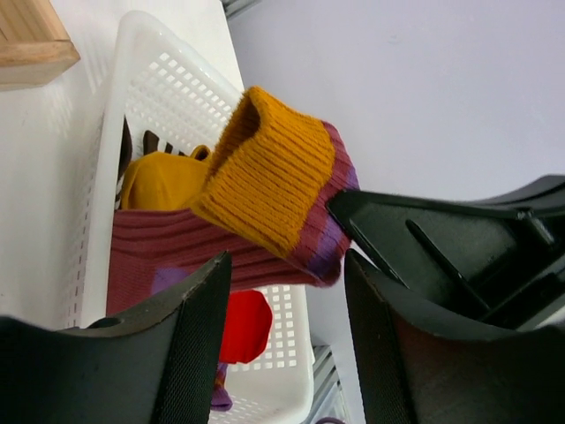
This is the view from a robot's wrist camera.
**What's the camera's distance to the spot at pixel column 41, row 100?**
I'd estimate 29.8 centimeters.

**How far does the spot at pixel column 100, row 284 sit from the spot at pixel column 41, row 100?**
Straight line: 20.5 centimeters.

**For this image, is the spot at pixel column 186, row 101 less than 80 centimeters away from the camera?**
yes

